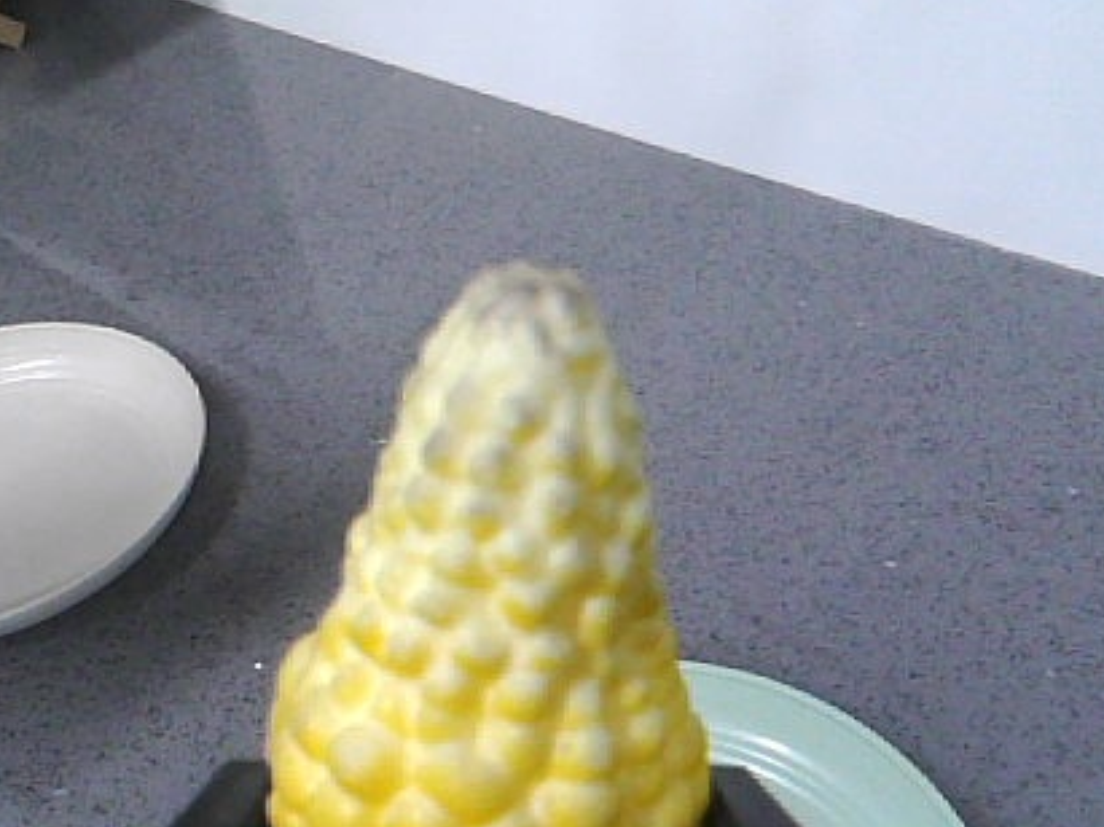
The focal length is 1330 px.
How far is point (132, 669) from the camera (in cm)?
51.9
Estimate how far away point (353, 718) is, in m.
0.10
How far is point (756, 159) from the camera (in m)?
0.71
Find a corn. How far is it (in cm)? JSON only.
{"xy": [487, 745], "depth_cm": 9.8}
